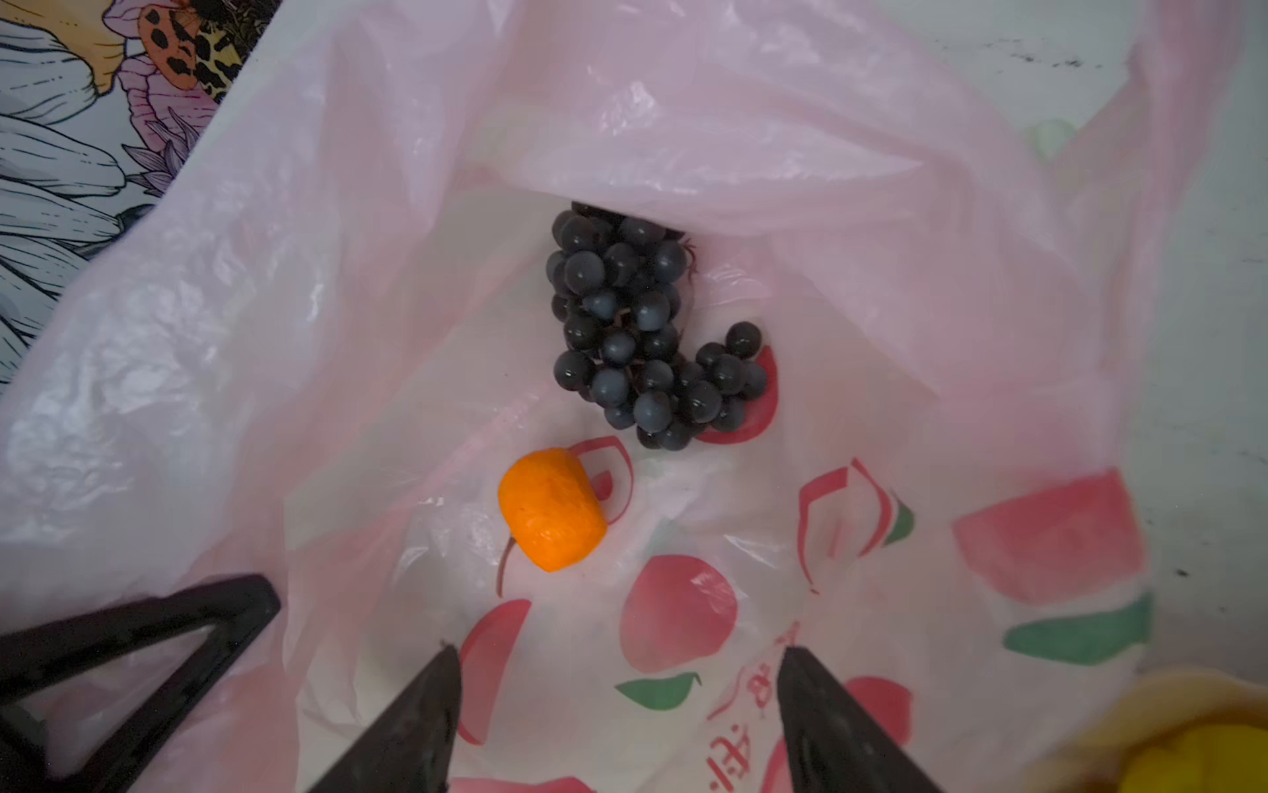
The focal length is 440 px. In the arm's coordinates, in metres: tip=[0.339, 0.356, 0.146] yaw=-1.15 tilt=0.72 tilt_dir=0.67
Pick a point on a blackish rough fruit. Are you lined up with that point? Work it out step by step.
Blackish rough fruit: at (741, 337)
Spot straight below the gripper: (681, 588)
Error right in the picture ≈ 0.034 m
Error up in the picture ≈ 0.111 m
Picture right, in the arm's axes = (cos(yaw), sin(yaw)) = (cos(-1.15), sin(-1.15)) = (0.408, -0.913)
Picture up, in the arm's axes = (-sin(yaw), cos(yaw)) = (0.913, 0.408)
Move = error right * picture right + error up * picture up = 0.034 * (0.408, -0.913) + 0.111 * (0.913, 0.408) = (0.115, 0.014) m
Target = tip + move = (0.339, 0.356) + (0.115, 0.014) = (0.454, 0.370) m
Length of the move = sqrt(0.115^2 + 0.014^2) = 0.116 m
Lined up (within 0.02 m)? 0.116 >= 0.02, so no
